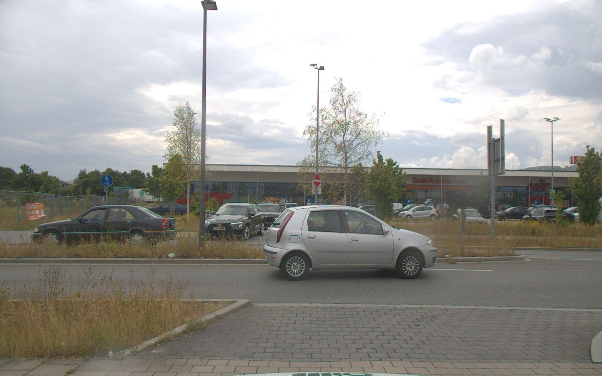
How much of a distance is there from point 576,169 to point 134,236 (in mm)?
28587

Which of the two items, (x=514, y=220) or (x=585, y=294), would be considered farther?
(x=514, y=220)

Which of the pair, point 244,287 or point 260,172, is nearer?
point 244,287

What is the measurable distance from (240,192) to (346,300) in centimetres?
6465

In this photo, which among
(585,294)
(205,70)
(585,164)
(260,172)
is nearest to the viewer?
(585,294)

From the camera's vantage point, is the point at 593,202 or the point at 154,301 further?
the point at 593,202

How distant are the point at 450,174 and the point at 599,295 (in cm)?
6437

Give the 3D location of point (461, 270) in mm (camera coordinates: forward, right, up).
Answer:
(11682, 3583, -1888)

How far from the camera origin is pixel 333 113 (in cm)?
2799

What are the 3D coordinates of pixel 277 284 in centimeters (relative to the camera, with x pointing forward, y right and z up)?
(985, -56, -186)

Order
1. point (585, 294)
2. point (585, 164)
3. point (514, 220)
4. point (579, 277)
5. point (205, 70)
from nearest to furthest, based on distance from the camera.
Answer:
point (585, 294)
point (579, 277)
point (205, 70)
point (514, 220)
point (585, 164)

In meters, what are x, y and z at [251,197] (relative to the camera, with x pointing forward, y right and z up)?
(72.42, -7.72, -1.75)

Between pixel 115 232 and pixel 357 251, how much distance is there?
7.51m

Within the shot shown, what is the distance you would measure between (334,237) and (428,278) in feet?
7.26

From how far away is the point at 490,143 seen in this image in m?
21.4

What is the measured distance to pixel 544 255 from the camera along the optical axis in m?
15.7

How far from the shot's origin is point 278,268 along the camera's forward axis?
10189 mm

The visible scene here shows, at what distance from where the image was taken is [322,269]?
10.4 m

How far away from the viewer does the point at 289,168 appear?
225ft

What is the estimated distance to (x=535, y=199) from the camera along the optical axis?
69513 millimetres

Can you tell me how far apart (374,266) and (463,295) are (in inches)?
85.8

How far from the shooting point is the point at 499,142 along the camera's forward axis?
20.5 m

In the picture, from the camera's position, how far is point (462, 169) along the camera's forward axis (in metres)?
70.7
